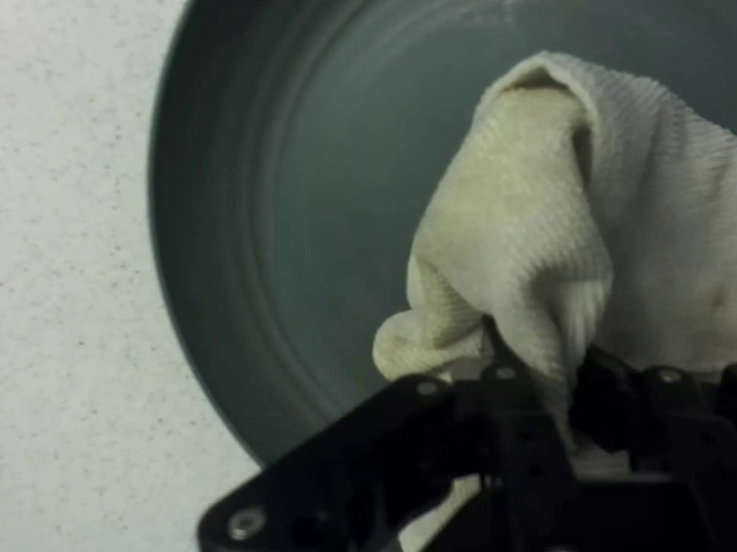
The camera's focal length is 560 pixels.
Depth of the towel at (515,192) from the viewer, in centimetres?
15.0 centimetres.
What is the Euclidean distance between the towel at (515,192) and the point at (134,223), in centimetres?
17.6 centimetres.
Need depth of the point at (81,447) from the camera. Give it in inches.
11.7 inches.
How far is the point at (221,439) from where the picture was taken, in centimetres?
26.9 centimetres.
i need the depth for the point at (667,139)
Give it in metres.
0.160 metres.
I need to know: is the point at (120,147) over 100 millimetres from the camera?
Yes.
